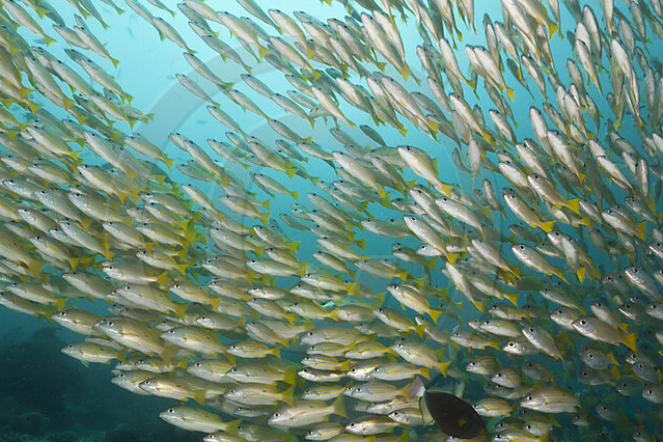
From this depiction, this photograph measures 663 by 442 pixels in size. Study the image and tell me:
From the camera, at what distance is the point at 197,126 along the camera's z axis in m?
59.4

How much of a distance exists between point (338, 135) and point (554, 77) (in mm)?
2590

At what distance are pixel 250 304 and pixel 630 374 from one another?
183 inches

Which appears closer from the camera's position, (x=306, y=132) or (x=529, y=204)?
(x=529, y=204)

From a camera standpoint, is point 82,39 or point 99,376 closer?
point 82,39

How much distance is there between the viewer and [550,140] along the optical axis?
4674 mm

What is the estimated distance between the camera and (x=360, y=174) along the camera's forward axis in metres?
5.47

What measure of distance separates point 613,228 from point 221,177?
15.7ft

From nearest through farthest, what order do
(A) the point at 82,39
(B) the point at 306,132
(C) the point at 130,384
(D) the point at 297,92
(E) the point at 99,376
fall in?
1. (C) the point at 130,384
2. (A) the point at 82,39
3. (D) the point at 297,92
4. (E) the point at 99,376
5. (B) the point at 306,132

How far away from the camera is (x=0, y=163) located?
5.08 meters

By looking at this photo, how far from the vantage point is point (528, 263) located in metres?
4.81

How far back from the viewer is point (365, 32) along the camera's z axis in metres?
4.88

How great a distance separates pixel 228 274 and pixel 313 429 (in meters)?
1.91

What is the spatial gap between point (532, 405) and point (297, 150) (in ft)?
14.4

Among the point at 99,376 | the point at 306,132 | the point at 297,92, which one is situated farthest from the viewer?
the point at 306,132

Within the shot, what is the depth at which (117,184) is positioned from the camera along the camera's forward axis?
5090 millimetres

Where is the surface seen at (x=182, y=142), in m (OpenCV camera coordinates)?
(-2.05, -1.07, 5.89)

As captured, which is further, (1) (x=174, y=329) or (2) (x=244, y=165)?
(2) (x=244, y=165)

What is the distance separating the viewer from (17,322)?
54.4m

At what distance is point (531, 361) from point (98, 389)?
17.6 metres

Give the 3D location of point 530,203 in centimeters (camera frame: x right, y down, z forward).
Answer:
(230, -21, 534)

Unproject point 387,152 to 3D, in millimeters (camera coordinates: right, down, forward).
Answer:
(664, -857, 5509)

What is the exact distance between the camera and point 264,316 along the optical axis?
5.45m
